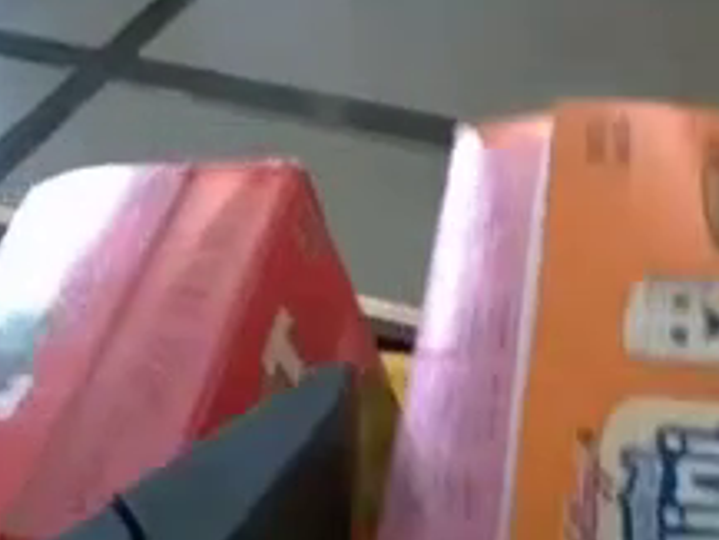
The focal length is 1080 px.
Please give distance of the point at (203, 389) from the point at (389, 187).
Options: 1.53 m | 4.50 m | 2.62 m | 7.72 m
1.53 m
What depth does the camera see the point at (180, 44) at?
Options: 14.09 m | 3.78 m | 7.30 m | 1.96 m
1.96 m
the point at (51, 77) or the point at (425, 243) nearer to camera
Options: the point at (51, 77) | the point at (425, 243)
the point at (425, 243)
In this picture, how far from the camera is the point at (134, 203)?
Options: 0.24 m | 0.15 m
0.15 m
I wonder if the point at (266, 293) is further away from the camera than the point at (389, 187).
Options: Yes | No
No
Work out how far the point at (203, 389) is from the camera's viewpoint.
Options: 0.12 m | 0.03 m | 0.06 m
0.12 m
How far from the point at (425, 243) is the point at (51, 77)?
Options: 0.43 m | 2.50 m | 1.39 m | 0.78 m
0.78 m
